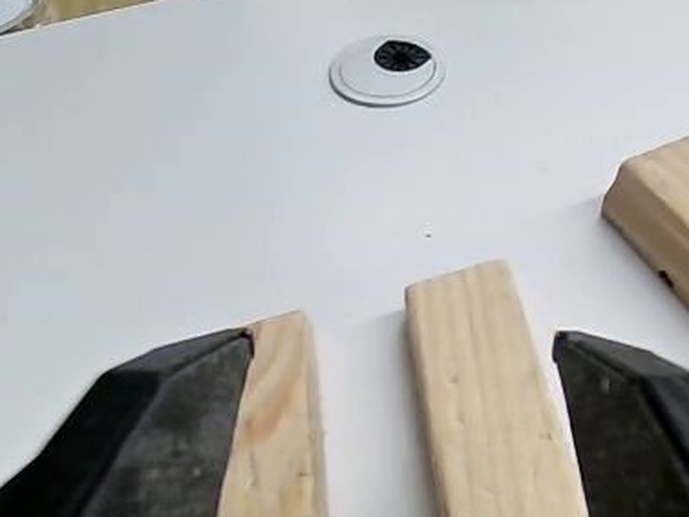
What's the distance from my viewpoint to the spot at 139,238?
23.4 centimetres
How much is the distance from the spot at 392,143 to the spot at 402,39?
8.7 centimetres
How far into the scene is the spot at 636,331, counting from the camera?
17.8 centimetres
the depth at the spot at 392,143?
25.5 centimetres
